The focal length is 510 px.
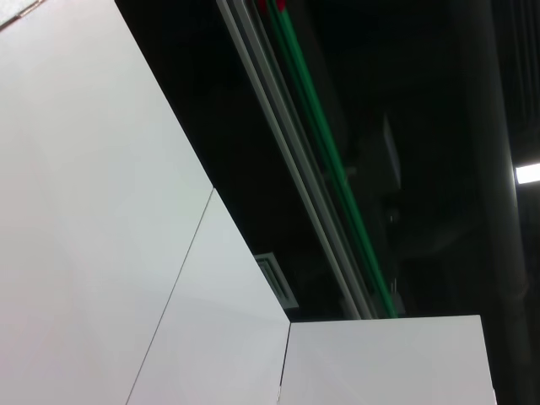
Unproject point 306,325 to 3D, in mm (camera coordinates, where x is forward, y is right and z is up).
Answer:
(1186, 97, -278)

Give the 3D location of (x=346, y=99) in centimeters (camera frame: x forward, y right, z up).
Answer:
(265.9, 42.3, 54.7)

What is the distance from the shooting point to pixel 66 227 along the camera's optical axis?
0.61m

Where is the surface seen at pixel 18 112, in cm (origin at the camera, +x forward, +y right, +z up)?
(57.5, -27.2, 10.2)

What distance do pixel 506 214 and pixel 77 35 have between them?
107.57 inches

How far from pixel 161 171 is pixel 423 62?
1977 mm

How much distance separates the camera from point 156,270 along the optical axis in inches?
29.81

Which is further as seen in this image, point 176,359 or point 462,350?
point 462,350

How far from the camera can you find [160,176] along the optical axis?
815 mm

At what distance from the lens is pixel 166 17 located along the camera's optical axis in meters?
2.37

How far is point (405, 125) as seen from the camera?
2671mm

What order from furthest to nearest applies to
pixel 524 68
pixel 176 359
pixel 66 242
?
pixel 524 68 → pixel 176 359 → pixel 66 242

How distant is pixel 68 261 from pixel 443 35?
7.267ft

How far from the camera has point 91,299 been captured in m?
0.62

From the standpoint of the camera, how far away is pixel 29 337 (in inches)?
20.95

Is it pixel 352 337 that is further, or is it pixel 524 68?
pixel 524 68

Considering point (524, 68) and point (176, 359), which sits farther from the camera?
point (524, 68)

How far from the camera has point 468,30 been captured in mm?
2323

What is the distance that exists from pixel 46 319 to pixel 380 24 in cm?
220.8

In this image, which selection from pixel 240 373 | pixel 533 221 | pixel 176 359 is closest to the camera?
pixel 176 359

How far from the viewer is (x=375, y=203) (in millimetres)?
3028

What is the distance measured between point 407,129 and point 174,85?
1.21m

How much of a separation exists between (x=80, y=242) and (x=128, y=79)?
28.5 centimetres
